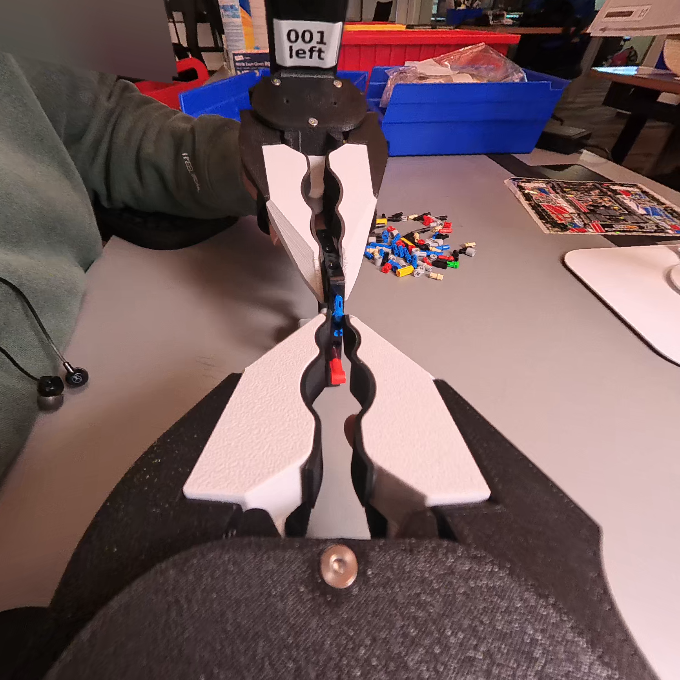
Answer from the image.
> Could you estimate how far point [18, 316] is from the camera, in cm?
20.0 cm
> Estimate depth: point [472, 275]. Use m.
0.310 m
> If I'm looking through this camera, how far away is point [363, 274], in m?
0.311 m
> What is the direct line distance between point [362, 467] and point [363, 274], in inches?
10.1 in
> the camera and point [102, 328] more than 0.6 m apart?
no
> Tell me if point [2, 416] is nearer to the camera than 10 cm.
no
